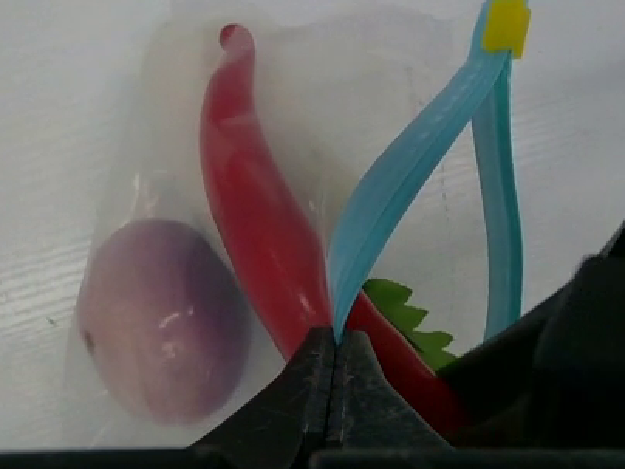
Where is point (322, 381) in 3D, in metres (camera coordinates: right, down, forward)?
(0.002, 0.026, 0.105)

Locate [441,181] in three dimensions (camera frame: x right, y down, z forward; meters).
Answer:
(0.065, -0.026, 0.301)

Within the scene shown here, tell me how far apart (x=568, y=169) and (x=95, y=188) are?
233mm

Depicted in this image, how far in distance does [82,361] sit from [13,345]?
0.099ft

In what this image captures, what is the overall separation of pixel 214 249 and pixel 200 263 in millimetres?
11

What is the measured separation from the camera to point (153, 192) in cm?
28.6

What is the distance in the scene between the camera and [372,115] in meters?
0.298

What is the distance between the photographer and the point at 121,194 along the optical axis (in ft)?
0.933

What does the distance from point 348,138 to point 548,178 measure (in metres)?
0.106

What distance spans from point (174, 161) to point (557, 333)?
0.242 metres

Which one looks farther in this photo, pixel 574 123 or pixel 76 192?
pixel 574 123

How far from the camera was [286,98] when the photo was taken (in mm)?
294

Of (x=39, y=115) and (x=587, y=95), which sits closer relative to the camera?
(x=39, y=115)

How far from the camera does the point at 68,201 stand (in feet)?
0.925

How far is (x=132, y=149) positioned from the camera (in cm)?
28.6

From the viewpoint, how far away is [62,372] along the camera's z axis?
0.912ft

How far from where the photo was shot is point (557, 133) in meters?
0.308

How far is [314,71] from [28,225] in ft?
0.485

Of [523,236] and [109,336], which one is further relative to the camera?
[523,236]

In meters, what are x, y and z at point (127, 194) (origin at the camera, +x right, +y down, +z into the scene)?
(-0.084, -0.018, 0.285)

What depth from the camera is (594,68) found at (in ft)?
1.024
